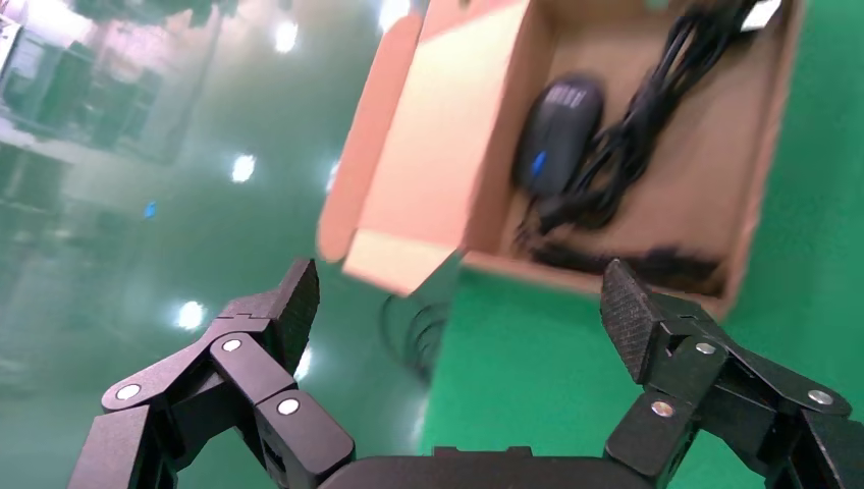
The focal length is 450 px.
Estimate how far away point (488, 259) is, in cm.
36.0
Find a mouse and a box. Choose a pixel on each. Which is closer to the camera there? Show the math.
Mouse: pixel (565, 112), depth ≈ 33.9 cm
Box: pixel (424, 204), depth ≈ 39.6 cm
Comparison: 33.9 < 39.6
Closer: mouse
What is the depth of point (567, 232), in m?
0.350
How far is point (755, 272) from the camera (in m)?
0.281
